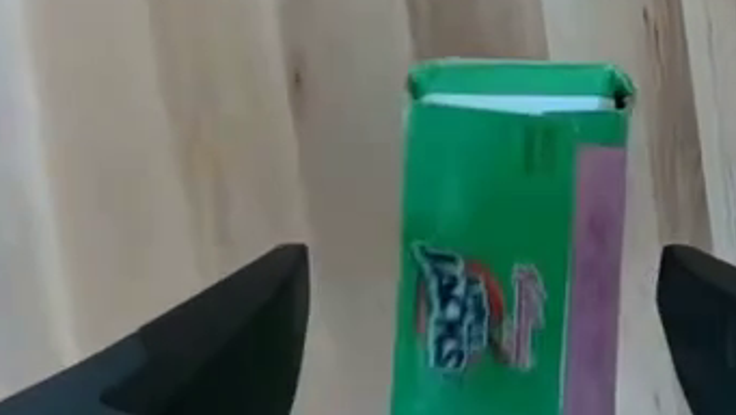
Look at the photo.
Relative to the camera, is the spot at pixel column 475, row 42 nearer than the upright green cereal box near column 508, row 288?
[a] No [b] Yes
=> a
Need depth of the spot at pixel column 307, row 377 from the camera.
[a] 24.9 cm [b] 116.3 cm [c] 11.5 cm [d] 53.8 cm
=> a
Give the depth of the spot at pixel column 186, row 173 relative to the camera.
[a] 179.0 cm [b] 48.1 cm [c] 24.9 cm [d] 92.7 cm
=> c
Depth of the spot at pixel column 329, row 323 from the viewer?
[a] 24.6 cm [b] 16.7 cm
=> a
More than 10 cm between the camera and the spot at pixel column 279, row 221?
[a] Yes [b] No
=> a
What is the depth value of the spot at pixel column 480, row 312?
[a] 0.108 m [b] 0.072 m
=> a
